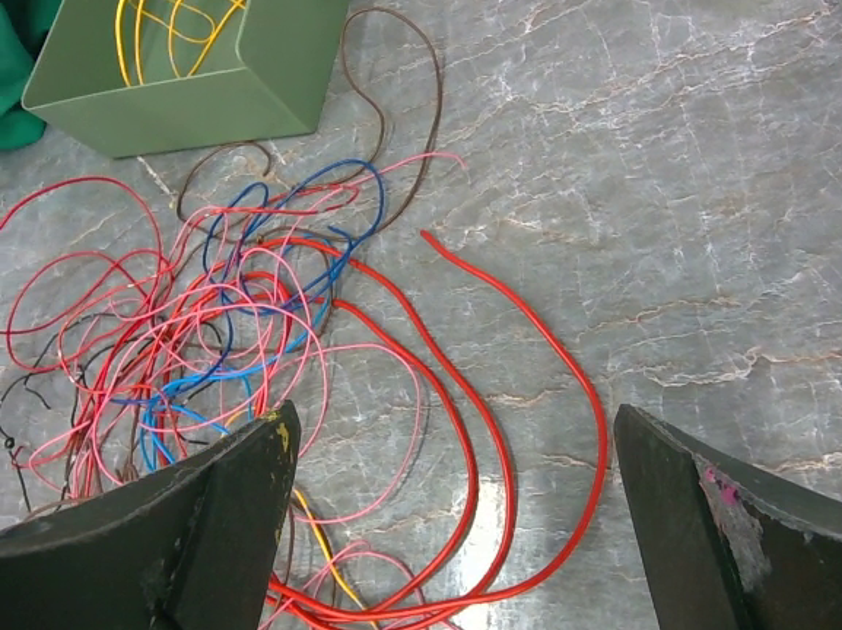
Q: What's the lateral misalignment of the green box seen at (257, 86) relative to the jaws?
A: 10.8 cm to the left
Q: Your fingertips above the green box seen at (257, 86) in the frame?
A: no
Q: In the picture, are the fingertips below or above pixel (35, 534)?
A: above
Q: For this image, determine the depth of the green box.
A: 30.4 cm
